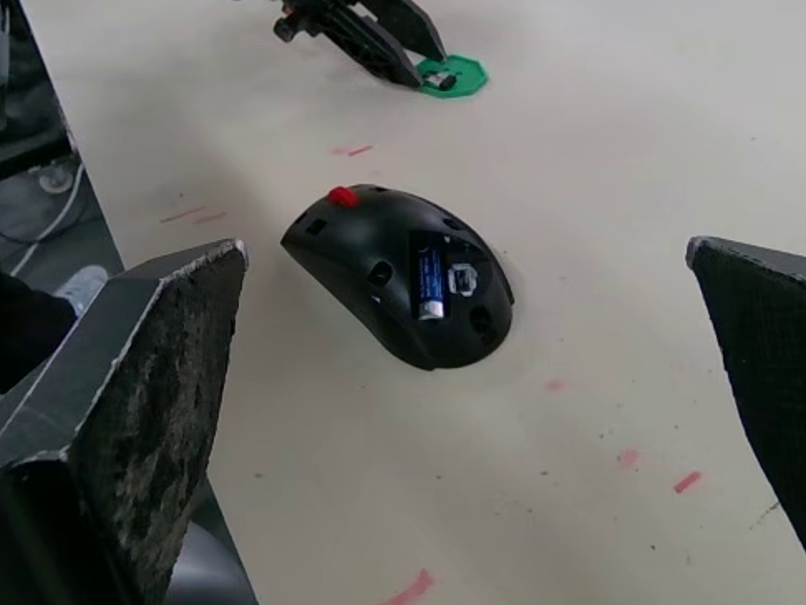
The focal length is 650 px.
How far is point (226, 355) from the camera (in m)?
0.10
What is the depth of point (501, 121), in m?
0.37
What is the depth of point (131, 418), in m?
0.06
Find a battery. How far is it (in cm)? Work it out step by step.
Pixel: (432, 269)
Edge pixels: (431, 247), (431, 319)
Apparent size = 319 - 247 = 72 px
True size ~ 2.9 cm
Depth = focal length * true size / apparent size = 650 * 2.9 / 72 = 26.2 cm
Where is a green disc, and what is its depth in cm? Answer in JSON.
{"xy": [461, 75], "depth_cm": 40.7}
